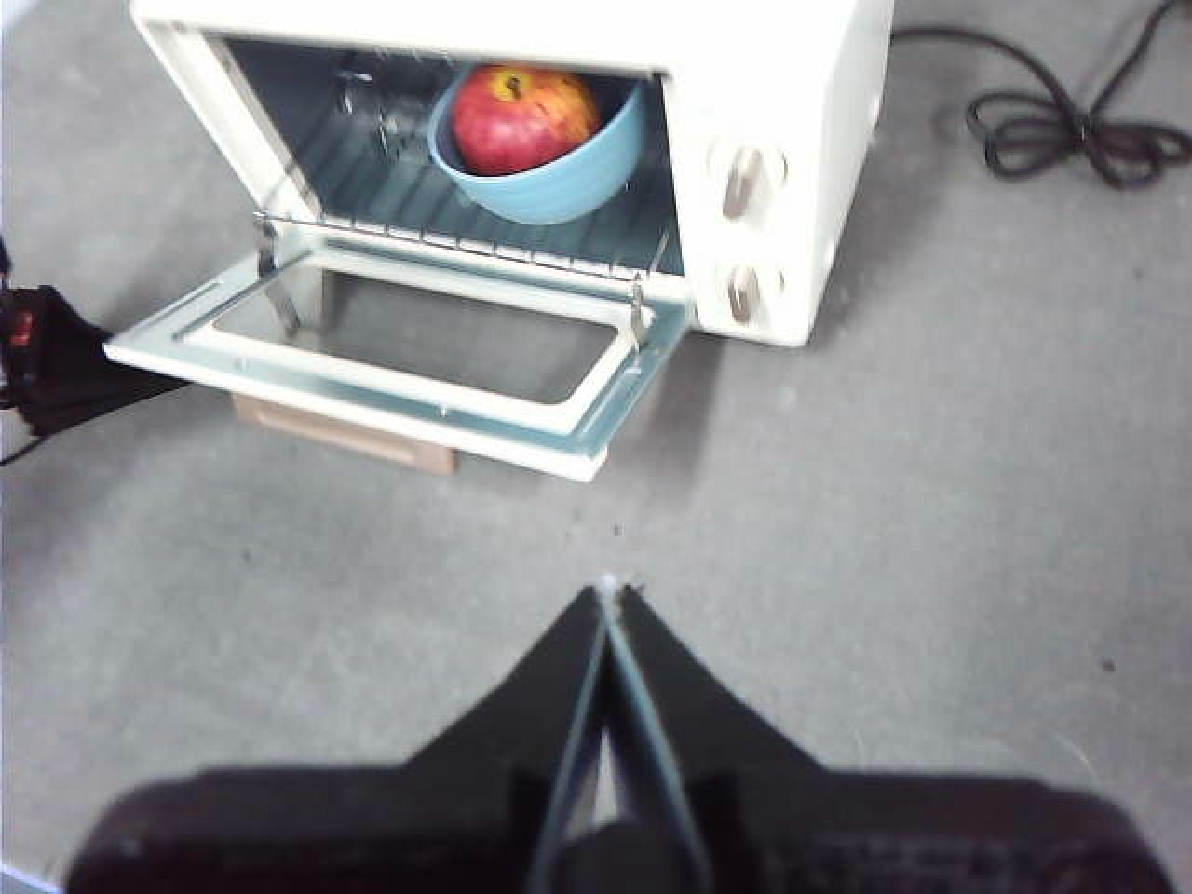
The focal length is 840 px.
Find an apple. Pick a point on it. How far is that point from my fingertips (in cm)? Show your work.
Where the fingertips would meet: at (610, 606), depth ~ 13.4 cm
Apple: at (518, 116), depth ~ 40.5 cm
Ahead = object depth - fingertip depth = 40.5 - 13.4 = 27.1 cm
Right of the fingertips ~ -4.4 cm
Down from the fingertips ~ -18.4 cm
Total distance = sqrt(ahead**2 + right**2 + down**2) = sqrt(27.1**2 + (-4.4)**2 + (-18.4)**2) = 33.1 cm
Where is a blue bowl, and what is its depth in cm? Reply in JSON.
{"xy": [561, 190], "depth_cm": 41.2}
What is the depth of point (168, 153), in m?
0.703
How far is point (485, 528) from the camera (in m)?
0.484
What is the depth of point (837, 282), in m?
0.537
